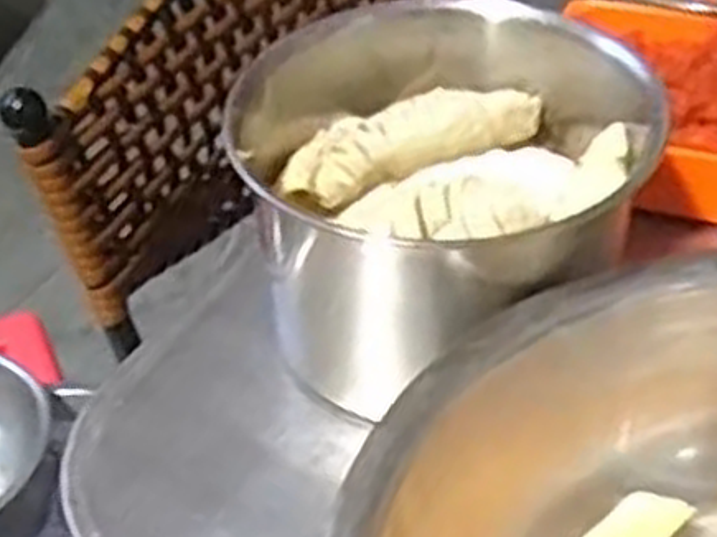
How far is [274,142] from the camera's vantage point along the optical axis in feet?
1.632

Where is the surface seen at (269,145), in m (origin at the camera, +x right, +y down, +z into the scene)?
(-0.037, -0.051, 0.497)

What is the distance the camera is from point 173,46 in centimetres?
68.8

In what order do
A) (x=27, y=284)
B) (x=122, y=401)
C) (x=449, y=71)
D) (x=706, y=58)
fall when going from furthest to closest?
(x=27, y=284), (x=706, y=58), (x=449, y=71), (x=122, y=401)

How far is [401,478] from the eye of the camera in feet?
1.191

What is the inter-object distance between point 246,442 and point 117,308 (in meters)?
0.222

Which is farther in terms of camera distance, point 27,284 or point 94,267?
point 27,284

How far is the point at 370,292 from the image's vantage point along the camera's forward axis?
470 millimetres

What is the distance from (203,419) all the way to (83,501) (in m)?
0.065

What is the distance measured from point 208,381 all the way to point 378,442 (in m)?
0.147

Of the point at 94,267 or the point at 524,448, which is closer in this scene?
the point at 524,448

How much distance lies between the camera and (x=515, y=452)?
0.397m

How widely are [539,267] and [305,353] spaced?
0.362 ft

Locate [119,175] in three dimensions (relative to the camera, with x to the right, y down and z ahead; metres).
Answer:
(-0.134, -0.052, 0.664)

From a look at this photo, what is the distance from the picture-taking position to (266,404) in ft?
1.606

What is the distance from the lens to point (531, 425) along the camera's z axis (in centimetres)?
39.9

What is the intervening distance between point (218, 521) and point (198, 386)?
0.071 meters

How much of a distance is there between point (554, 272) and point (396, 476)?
111mm

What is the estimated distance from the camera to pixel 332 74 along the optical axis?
52.0 cm

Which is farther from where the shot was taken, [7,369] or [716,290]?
[7,369]

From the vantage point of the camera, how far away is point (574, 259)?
0.437 metres

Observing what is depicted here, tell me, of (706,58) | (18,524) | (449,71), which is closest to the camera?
(449,71)

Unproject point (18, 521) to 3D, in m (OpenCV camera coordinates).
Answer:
(-0.211, 0.157, 0.716)
